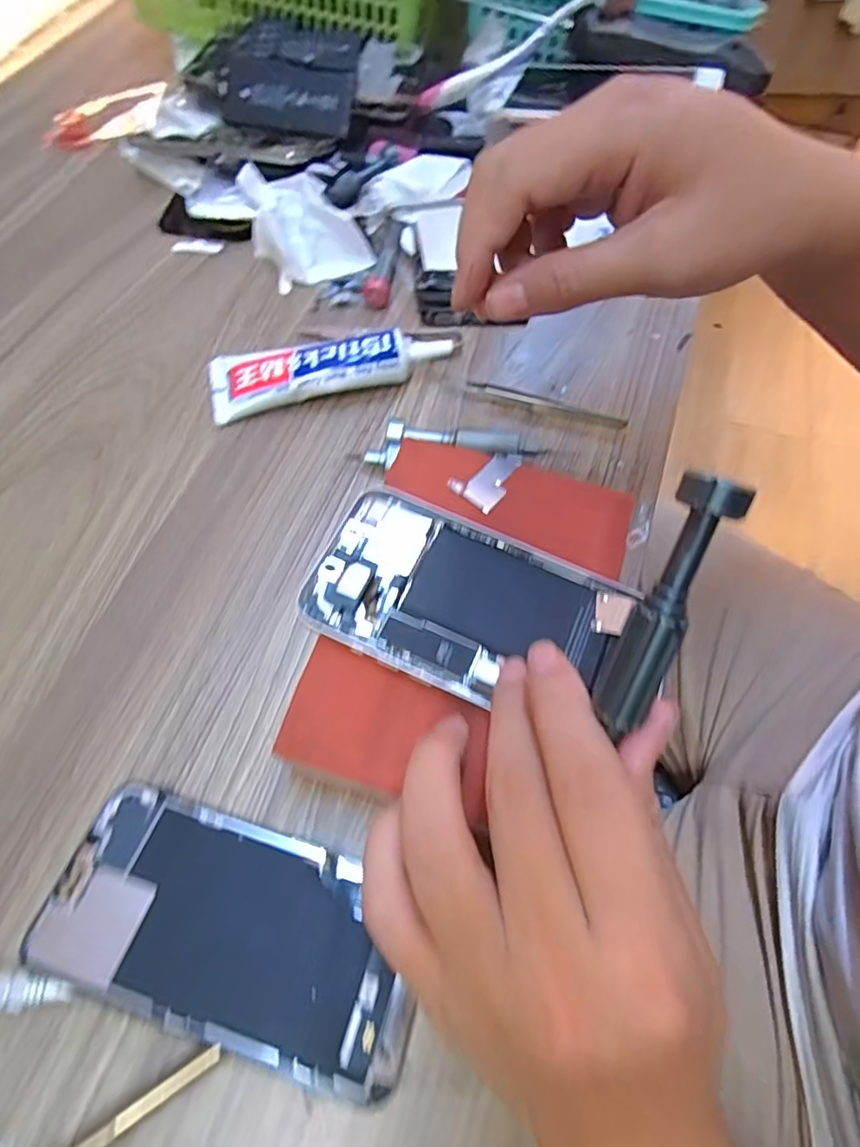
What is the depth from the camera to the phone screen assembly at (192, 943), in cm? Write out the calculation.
Opposite edges: (59, 876), (414, 1021)
Real span parallel to the image plane ≈ 14.4 cm
Span in pixels = sqrt((414 - 59)^2 + (1021 - 876)^2) = 383 px
Focal length ≈ 580 px
Distance = focal length * real span / span in pixels = 580 * 14.4 / 383 = 21.8 cm
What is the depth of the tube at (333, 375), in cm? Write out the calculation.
Opposite edges: (210, 388), (458, 348)
Real span parallel to the image plane ≈ 14.7 cm
Span in pixels = sqrt((458 - 210)^2 + (388 - 348)^2) = 251 px
Distance = focal length * real span / span in pixels = 580 * 14.7 / 251 = 34.0 cm
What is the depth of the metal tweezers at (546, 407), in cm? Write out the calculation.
Opposite edges: (466, 385), (627, 426)
Real span parallel to the image plane ≈ 9.8 cm
Span in pixels = sqrt((627 - 466)^2 + (426 - 385)^2) = 166 px
Distance = focal length * real span / span in pixels = 580 * 9.8 / 166 = 34.2 cm
